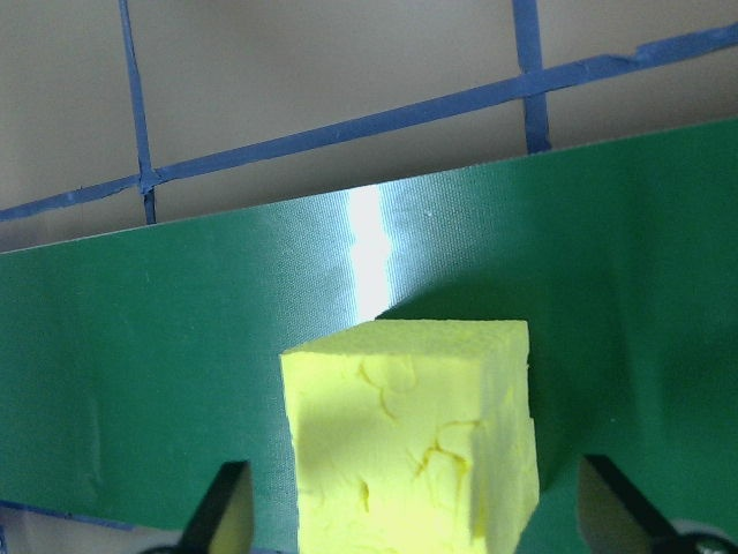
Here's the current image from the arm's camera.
Where along the depth axis is the yellow foam block at (416,438), counting from the camera? -> It's about 5.1 in away.
Work out which of the spot at pixel (306,46) and the spot at pixel (57,80) is closer to the camera. -> That would be the spot at pixel (306,46).
Tell me the distance from the viewpoint to the spot at pixel (78,66). -> Looks like 13.6 in.
Compute the depth of the spot at pixel (295,342) in camera coordinates. -> Roughly 8.3 in from the viewpoint.
Based on this photo, what's the distance between the yellow foam block at (416,438) and the spot at pixel (306,46)? -> About 8.4 in.
how far away is the spot at pixel (713,292) from the camera in this shot -> It's 6.0 in away.
